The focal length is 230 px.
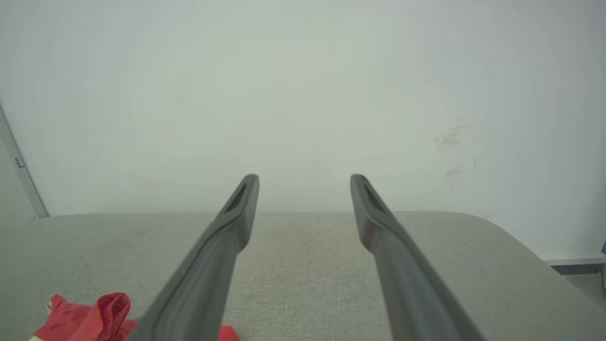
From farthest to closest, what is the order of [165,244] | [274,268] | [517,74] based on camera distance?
[517,74]
[165,244]
[274,268]

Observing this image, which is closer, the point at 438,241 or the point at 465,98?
the point at 438,241

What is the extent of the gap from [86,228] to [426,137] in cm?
84.0

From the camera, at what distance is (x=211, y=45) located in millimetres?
600

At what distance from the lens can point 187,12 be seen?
22.86 inches

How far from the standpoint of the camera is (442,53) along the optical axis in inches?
21.93

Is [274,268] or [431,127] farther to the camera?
[431,127]

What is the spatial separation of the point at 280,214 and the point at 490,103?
0.596 m

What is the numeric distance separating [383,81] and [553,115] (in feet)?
1.486

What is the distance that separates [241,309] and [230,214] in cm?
24.6

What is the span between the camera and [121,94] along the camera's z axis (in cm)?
66.3

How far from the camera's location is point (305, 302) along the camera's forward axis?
0.920ft

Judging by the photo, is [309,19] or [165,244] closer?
[165,244]

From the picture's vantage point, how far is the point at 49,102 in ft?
2.276

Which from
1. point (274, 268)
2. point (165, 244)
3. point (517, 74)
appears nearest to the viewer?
point (274, 268)

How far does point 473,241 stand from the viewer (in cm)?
38.8

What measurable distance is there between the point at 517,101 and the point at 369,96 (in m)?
0.378

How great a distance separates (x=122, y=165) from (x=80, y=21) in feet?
1.403

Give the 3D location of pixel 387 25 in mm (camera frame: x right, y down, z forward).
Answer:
(203, -350, 550)

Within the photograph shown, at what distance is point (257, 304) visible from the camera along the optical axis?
0.279 metres

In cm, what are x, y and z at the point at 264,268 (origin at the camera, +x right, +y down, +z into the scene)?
(-5.6, 14.0, 33.6)

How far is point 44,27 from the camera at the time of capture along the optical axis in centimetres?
62.1

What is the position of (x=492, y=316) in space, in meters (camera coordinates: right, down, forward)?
(0.213, 0.165, 0.254)
